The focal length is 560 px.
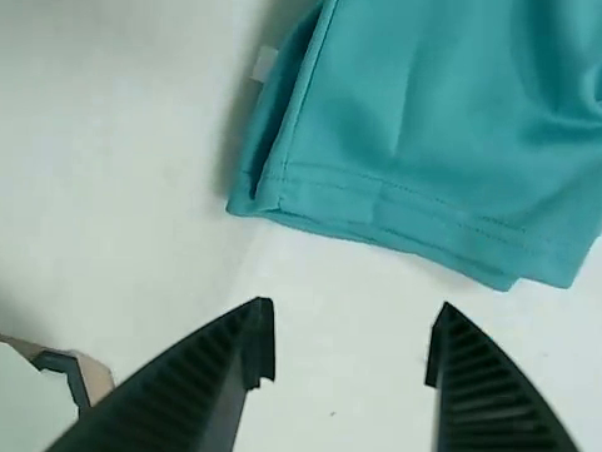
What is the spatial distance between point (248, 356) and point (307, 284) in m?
0.12

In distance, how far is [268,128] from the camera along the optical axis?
20.9cm

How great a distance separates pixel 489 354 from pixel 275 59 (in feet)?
0.46

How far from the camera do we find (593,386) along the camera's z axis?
11.04 inches

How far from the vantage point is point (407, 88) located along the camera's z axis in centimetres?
21.1

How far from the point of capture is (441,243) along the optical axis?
0.24 metres

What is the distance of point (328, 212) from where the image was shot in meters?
0.22

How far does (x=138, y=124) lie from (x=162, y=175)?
0.068 ft

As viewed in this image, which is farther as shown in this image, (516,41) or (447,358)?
(516,41)

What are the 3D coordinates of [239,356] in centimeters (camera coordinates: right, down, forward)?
(-1.3, 2.7, 11.6)

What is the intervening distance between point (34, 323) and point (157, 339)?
4.7 centimetres

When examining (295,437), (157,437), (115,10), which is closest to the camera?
(157,437)

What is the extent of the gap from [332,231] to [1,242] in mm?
125

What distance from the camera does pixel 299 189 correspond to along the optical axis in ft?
0.70

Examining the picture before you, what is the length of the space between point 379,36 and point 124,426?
160mm

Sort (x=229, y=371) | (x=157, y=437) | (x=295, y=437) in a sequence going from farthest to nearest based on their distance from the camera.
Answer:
(x=295, y=437) → (x=229, y=371) → (x=157, y=437)

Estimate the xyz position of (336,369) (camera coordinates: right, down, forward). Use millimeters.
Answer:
(16, 64, 251)

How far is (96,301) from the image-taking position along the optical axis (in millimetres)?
223

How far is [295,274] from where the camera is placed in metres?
0.24

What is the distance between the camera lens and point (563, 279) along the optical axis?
23.8 cm

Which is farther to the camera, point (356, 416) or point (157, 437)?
point (356, 416)

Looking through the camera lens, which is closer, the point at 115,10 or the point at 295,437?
the point at 115,10

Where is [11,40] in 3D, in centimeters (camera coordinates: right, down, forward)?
(-9.9, -6.3, 19.6)
